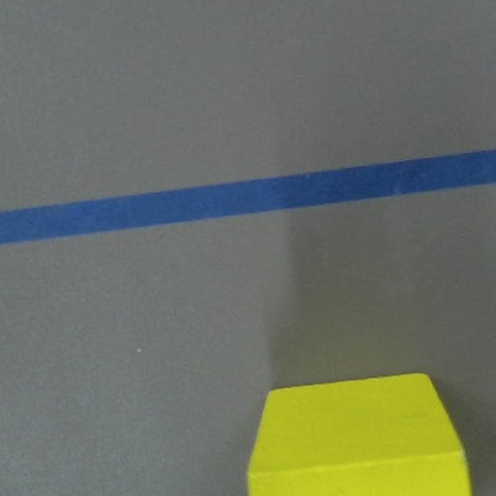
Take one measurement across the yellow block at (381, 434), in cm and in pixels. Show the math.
Real span ≈ 4.9 cm
Edges: (258, 434), (455, 434)
Span in the image = 455 - 258 = 197 px
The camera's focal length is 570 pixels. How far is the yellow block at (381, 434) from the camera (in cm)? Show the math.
Depth = focal length * real span / span in the image = 570 * 4.9 / 197 = 14.2 cm
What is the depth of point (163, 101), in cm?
17.1
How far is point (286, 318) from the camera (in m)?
0.175
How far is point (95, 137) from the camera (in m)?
0.173
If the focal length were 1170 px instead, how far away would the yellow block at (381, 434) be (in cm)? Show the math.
Depth = focal length * real span / span in the image = 1170 * 4.9 / 197 = 29.1 cm
